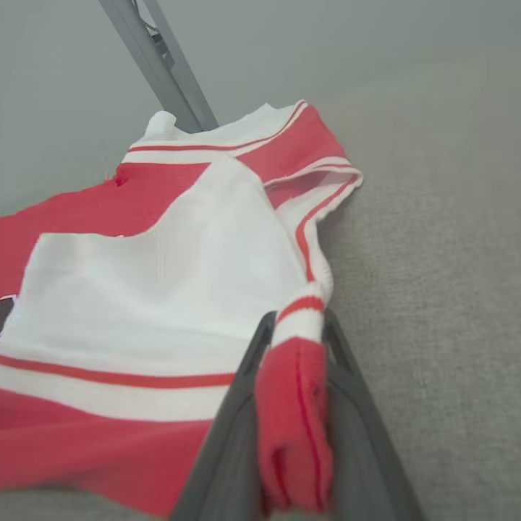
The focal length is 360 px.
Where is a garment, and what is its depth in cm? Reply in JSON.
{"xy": [157, 289], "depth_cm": 16.4}
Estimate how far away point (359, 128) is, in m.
0.237
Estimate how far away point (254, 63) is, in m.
0.529
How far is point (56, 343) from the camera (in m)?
0.157
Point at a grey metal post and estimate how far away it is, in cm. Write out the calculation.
Location: (157, 57)
Edge pixels: (142, 72), (181, 49)
Apparent size = √((181 − 142)² + (72 − 49)²) = 45 px
Physical size ≈ 7.1 cm
Distance = focal length × physical size / apparent size = 360 × 7.1 / 45 = 56.8 cm
